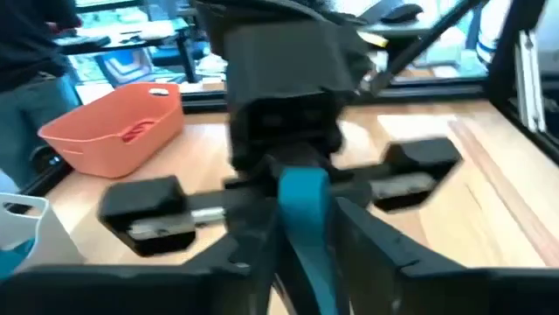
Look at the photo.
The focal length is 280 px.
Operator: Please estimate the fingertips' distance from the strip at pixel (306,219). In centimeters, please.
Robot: Roughly 1.0 centimeters.
